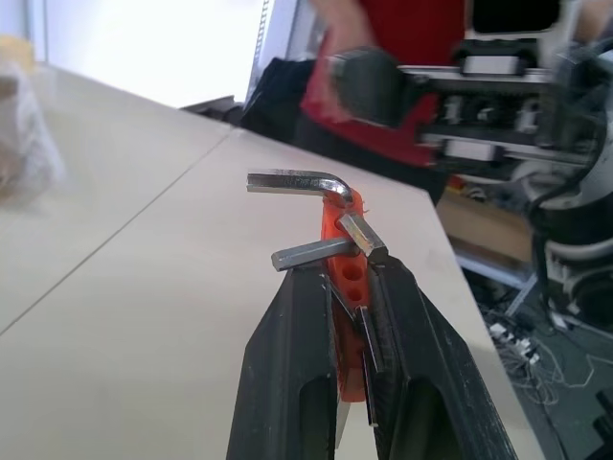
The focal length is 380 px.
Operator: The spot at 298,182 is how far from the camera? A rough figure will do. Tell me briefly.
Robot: It's 4 in away.
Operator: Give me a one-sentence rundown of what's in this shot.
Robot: Dark gripper fingers hold a red-orange holder with metal hex keys over a pale tabletop, with a blurry robot arm and a person in a red top behind.
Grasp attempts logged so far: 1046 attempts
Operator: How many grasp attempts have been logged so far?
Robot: 1046 grasp attempts have been logged so far.
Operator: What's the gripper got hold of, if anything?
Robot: A red-orange hex key holder
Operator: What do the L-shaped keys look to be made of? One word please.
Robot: Metal
